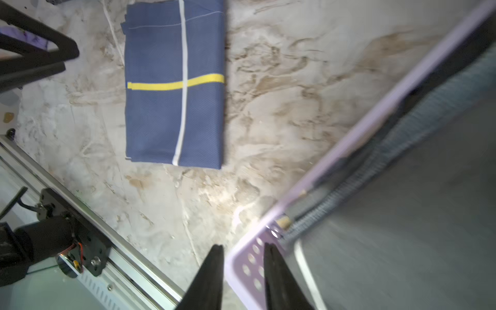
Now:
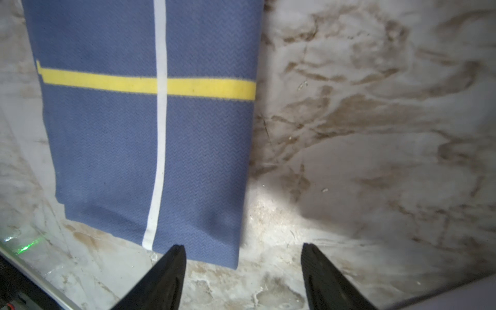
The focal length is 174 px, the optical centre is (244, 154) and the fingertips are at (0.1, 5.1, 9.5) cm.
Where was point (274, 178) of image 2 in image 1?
[237, 121]
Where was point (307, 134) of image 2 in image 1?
[249, 96]
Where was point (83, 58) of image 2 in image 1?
[150, 77]
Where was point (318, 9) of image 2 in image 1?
[246, 46]
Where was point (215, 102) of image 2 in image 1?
[207, 85]
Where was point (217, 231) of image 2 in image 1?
[210, 146]
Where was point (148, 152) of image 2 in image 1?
[177, 117]
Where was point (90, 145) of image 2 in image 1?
[150, 116]
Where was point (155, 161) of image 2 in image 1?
[181, 118]
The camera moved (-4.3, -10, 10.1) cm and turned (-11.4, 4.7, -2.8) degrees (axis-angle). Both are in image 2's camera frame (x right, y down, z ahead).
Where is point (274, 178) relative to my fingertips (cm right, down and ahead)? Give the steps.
Match in image 1: (237, 121)
Lens distortion: small
With the camera's turn undone = (237, 121) rotated by (11.4, -4.7, 2.8) degrees = (224, 82)
Parallax in y = 82 - 178 = -96 px
Pixels from centre = 82 - 154 = -72 px
Depth = (focal length · move down - pixels from centre · move ahead) / parallax = (174 · (-10) - (-72) · 10.1) / (-96) = (-1740 - (-727.2)) / (-96) = -1012.8 / (-96) = 10.5 cm
Right of the camera = (x - centre x) · depth / focal length = (274 - 244) · 10.5 / 174 = 1.8 cm
Down from the camera = (y - centre y) · depth / focal length = (178 - 154) · 10.5 / 174 = 1.4 cm
Offset = (right, down, depth) - fingertips = (1.8, 1.4, 10.5) - (0.1, 5.1, 9.5) = (1.7, -3.7, 1.0) cm
Between the fingers? no
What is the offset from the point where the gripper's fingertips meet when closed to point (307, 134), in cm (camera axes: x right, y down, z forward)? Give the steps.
Match in image 1: (249, 96)
Lens distortion: small, but non-square pixels can throw off triangulation
Depth by eye ≈ 10.0 cm
Right of the camera = (x - centre x) · depth / focal length = (307 - 244) · 10.0 / 174 = 3.6 cm
Down from the camera = (y - centre y) · depth / focal length = (134 - 154) · 10.0 / 174 = -1.1 cm
Offset = (right, down, depth) - fingertips = (3.6, -1.1, 10.0) - (0.1, 5.1, 9.5) = (3.5, -6.2, 0.5) cm
Between the fingers? no
